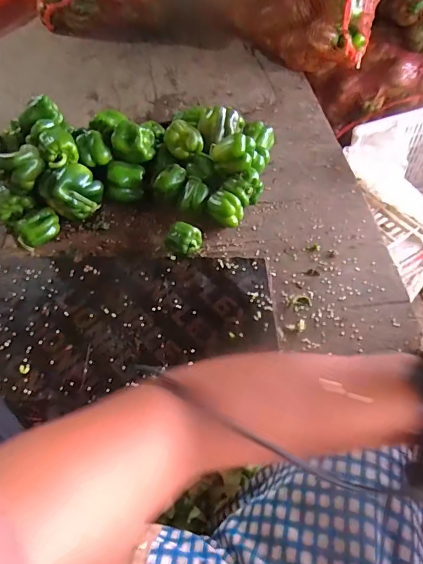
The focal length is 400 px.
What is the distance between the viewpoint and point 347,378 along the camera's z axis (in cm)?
27.2

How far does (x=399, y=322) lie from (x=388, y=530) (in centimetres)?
33.6

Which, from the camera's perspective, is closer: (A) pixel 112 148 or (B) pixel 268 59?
(A) pixel 112 148

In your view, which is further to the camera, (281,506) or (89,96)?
(89,96)

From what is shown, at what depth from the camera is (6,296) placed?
0.687m

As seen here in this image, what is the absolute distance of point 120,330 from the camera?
2.093ft

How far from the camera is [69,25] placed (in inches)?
49.67

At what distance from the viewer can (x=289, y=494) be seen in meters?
0.439

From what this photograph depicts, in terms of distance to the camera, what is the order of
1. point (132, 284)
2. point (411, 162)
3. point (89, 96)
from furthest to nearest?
1. point (411, 162)
2. point (89, 96)
3. point (132, 284)

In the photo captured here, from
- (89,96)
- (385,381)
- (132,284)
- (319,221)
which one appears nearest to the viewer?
(385,381)

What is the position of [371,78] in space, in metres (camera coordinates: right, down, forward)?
(0.438, -0.557, 1.088)

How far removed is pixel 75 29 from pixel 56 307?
1.053 metres

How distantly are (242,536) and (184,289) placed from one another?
0.368 m

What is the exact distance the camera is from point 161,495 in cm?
26.2

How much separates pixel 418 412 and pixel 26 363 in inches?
21.57

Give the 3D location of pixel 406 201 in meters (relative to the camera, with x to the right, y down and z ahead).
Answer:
(0.389, -0.161, 0.793)

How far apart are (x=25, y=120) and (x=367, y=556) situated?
3.036ft

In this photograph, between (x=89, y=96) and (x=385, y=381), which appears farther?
(x=89, y=96)

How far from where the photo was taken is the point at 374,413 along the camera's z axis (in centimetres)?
26.3

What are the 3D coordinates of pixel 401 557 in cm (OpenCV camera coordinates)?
(18.3, 26.5, 38.4)

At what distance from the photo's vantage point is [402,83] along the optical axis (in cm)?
108.3

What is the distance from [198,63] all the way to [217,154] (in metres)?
0.546

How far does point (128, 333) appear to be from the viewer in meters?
0.634
